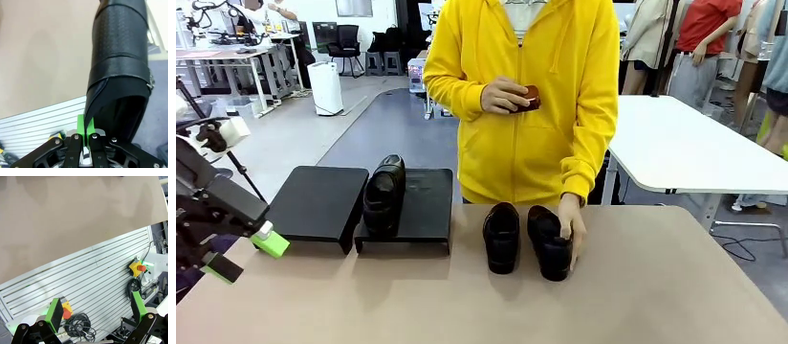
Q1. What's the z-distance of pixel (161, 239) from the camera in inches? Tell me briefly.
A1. 87.6 inches or so.

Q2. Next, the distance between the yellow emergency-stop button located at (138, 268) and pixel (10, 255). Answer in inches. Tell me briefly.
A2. They're about 25.6 inches apart.

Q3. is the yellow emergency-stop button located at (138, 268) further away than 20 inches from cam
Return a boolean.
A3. True

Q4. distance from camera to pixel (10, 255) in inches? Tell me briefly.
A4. 13.2 inches from the camera.

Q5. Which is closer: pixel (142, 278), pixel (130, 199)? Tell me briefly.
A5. Pixel (130, 199) is in front.

